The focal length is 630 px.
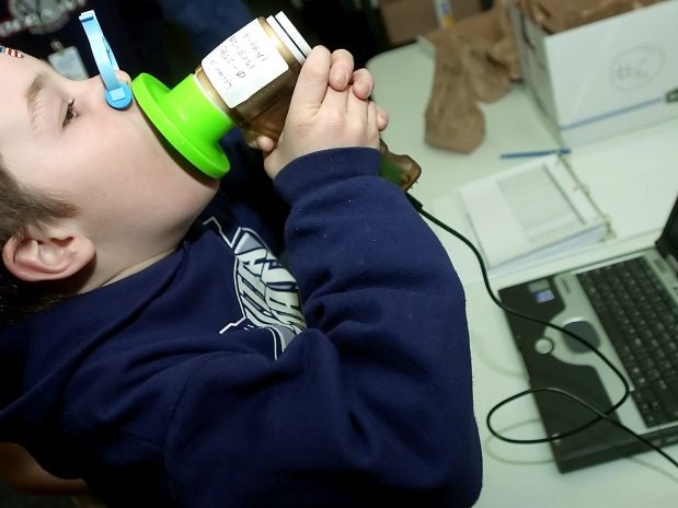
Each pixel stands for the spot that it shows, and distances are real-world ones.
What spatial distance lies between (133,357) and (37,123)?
0.80ft

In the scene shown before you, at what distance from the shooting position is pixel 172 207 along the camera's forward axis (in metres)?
0.68

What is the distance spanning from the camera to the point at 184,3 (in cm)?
153

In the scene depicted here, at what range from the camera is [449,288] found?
569 millimetres

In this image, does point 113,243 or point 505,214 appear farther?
point 505,214

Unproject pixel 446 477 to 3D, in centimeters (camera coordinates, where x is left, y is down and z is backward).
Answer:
(-9, 19, -53)

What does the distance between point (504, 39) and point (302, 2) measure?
42.6 inches

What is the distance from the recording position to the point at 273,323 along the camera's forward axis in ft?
2.43

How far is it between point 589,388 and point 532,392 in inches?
2.7

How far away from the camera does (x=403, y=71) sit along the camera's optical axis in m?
1.62

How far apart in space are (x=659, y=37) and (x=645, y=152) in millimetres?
195

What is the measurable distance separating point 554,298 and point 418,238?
37cm

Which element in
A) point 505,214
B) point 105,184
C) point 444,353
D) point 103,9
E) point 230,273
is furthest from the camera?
point 103,9

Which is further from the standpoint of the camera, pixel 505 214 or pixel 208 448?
pixel 505 214

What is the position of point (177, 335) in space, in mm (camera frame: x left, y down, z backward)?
(158, 80, -628)

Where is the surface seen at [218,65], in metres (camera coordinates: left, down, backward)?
(0.12, -0.18, -0.61)

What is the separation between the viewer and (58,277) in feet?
2.09

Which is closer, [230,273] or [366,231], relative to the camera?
[366,231]

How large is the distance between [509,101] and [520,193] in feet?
1.24

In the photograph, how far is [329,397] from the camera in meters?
0.51

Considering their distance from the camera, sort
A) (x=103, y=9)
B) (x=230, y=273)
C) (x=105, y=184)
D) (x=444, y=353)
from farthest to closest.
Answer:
1. (x=103, y=9)
2. (x=230, y=273)
3. (x=105, y=184)
4. (x=444, y=353)

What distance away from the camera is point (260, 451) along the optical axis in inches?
21.1

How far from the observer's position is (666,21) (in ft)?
3.40
